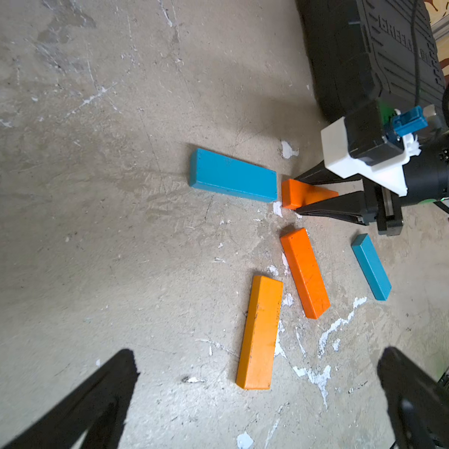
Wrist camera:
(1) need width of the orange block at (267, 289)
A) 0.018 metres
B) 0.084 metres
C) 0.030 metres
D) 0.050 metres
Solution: C)
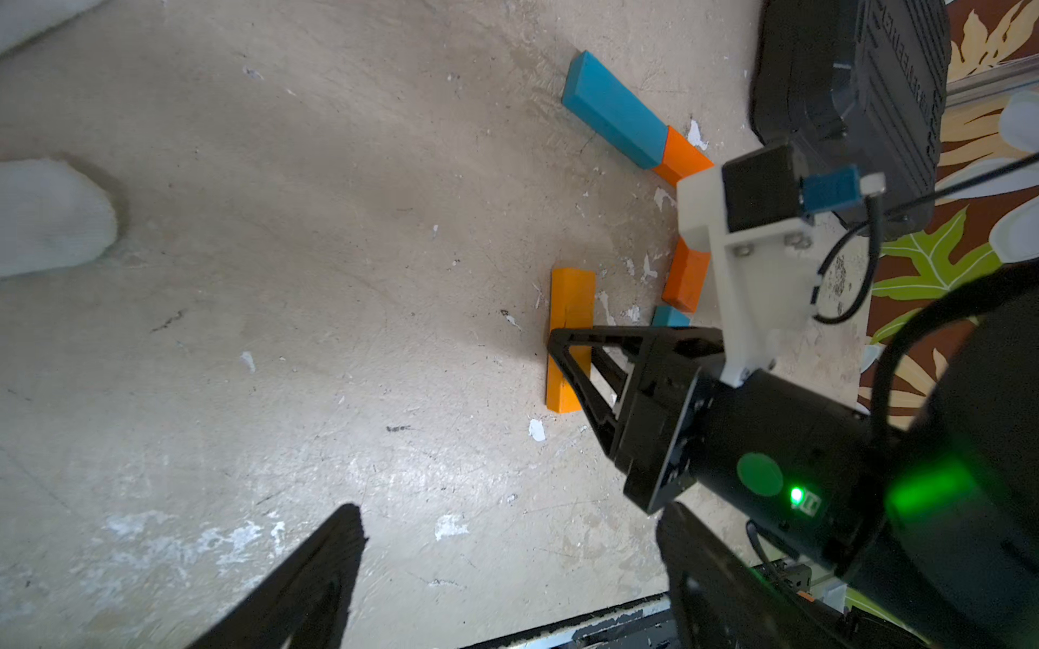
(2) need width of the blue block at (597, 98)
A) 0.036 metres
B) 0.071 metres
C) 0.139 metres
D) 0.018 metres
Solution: A)
